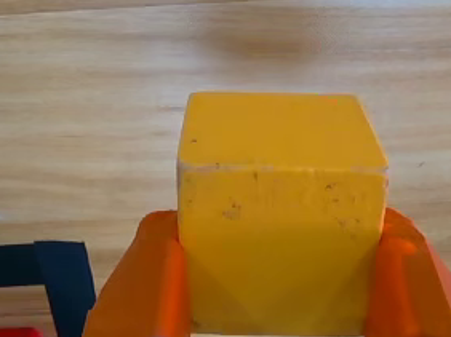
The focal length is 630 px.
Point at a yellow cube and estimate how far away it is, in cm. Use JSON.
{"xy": [282, 173], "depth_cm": 12.1}
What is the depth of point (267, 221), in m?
0.126
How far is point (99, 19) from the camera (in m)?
0.203
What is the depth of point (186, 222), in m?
0.126
